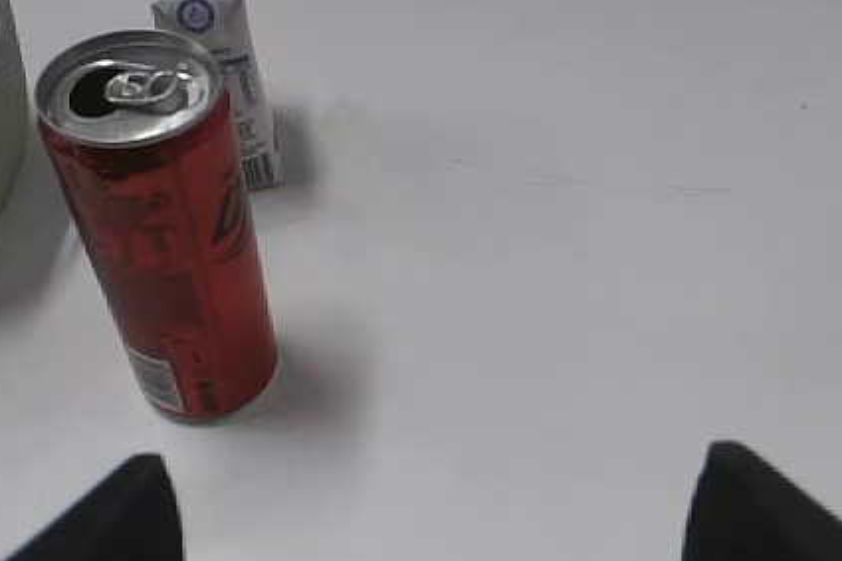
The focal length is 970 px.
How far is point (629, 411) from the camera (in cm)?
37.9
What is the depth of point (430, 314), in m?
0.408
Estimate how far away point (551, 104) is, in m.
0.499
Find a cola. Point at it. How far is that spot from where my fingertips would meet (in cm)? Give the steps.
Where the fingertips would meet: pixel (440, 531), depth: about 12.1 cm
Cola: pixel (163, 230), depth: about 28.8 cm
Forward = object depth - fingertip depth = 28.8 - 12.1 = 16.7 cm
Right of the fingertips: about -8.3 cm
Down from the fingertips: about -5.4 cm
Straight-line distance = sqrt(forward^2 + right^2 + down^2) = sqrt(16.7^2 + (-8.3)^2 + (-5.4)^2) = 19.4 cm
